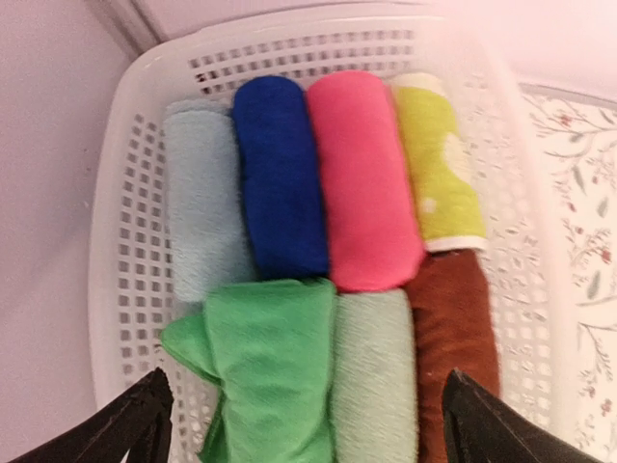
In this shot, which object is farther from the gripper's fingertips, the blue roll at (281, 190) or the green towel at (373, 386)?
The blue roll.
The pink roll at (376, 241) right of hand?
Yes.
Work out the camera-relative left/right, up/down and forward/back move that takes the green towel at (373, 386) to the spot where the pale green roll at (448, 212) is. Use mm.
47 millimetres right, 98 millimetres up and 15 millimetres forward.
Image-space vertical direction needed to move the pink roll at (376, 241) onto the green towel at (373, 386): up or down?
Down.
